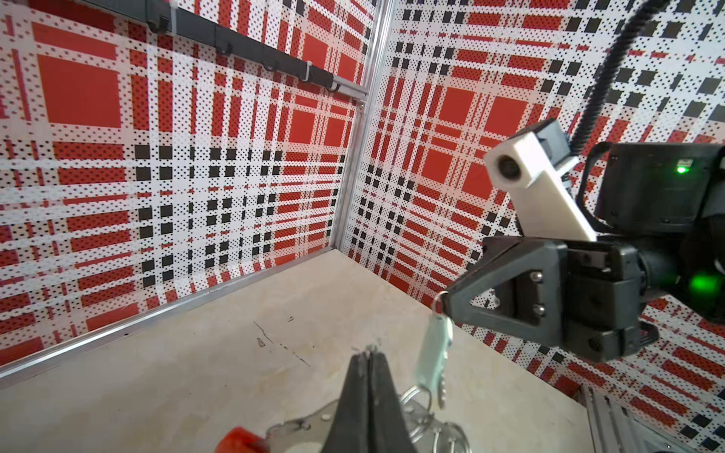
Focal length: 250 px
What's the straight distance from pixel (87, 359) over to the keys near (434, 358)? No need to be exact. 51 cm
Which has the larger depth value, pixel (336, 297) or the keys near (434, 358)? Pixel (336, 297)
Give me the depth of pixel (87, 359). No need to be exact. 38 cm
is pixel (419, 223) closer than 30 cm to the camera No
